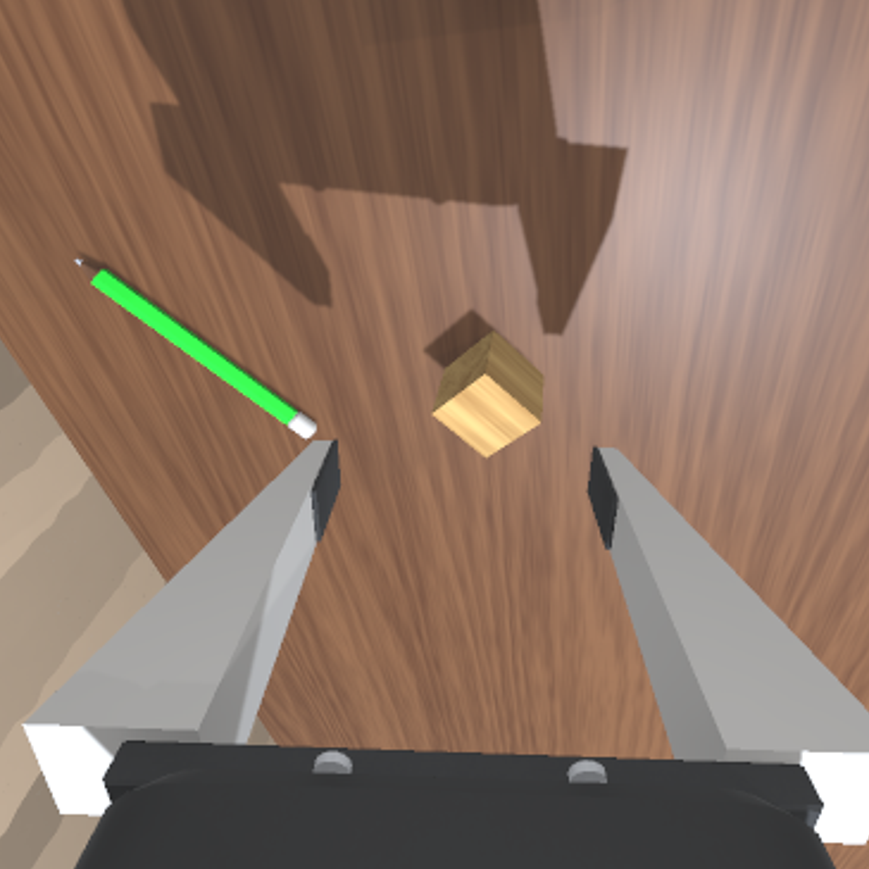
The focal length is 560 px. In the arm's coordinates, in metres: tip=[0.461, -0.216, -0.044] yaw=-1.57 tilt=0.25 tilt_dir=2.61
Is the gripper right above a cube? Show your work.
Cube: at (489, 396)
Where the gripper would land: (478, 395)
Gap right in the picture ≈ 0.004 m
Gap up in the picture ≈ 0.000 m
Picture right, in the arm's axes = (cos(yaw), sin(yaw)) = (cos(-1.57), sin(-1.57)) = (0.001, -1.000)
Picture up, in the arm's axes = (-sin(yaw), cos(yaw)) = (1.000, 0.001)
Move = gap right · picture right + gap up · picture up = 0.004 · (0.001, -1.000) + 0.000 · (1.000, 0.001) = (0.000, -0.004) m
New position = tip + move = (0.461, -0.216) + (0.000, -0.004) = (0.461, -0.220) m
Length of the move = √(0.000² + (-0.004)²) = 0.004 m
Lined up (within 0.02 m)? 0.004 < 0.02, so yes
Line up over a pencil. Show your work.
Pencil: at (196, 348)
Where the gripper would land: (478, 395)
Gap right in the picture ≈ -0.117 m
Gap up in the picture ≈ -0.009 m (as if seen from straight overhead; perspective puts the point's pixel above the landing spot)
Picture right, in the arm's axes = (cos(yaw), sin(yaw)) = (cos(-1.57), sin(-1.57)) = (0.001, -1.000)
Picture up, in the arm's axes = (-sin(yaw), cos(yaw)) = (1.000, 0.001)
Move = gap right · picture right + gap up · picture up = -0.117 · (0.001, -1.000) + (-0.009) · (1.000, 0.001) = (-0.009, 0.117) m
New position = tip + move = (0.461, -0.216) + (-0.009, 0.117) = (0.452, -0.099) m
Length of the move = √((-0.009)² + 0.117²) = 0.117 m
Lined up already (within 0.02 m)? 0.117 ≥ 0.02, so no
